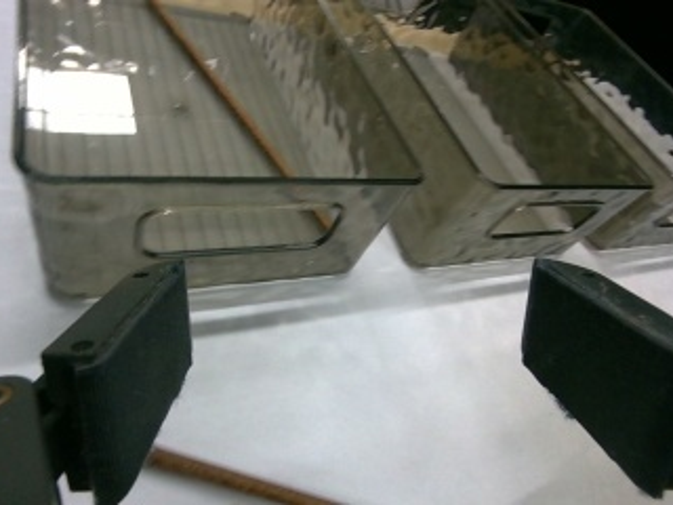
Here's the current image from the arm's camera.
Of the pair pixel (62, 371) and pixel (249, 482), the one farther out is pixel (249, 482).
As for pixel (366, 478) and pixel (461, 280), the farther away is pixel (461, 280).
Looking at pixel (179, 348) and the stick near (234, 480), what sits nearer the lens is pixel (179, 348).
